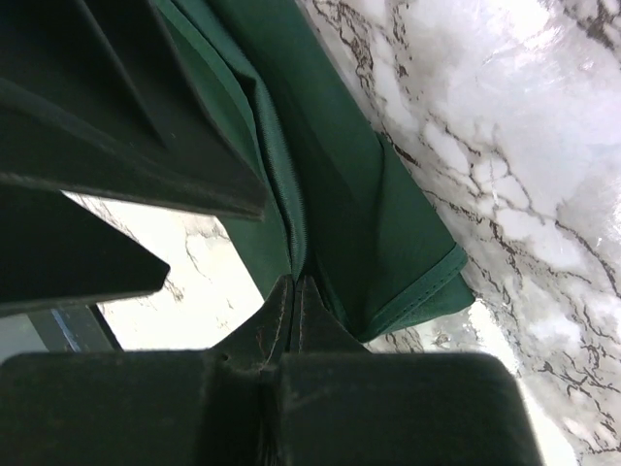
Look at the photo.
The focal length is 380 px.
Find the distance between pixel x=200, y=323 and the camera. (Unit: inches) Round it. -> Approximately 10in.
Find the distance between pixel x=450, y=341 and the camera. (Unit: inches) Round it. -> Approximately 7in.
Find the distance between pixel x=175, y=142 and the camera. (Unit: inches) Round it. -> Approximately 3in.
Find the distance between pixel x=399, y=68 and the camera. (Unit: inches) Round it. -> Approximately 6in.
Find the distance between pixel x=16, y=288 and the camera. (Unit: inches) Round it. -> Approximately 4in.
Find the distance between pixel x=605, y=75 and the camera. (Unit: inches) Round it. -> Approximately 5in.
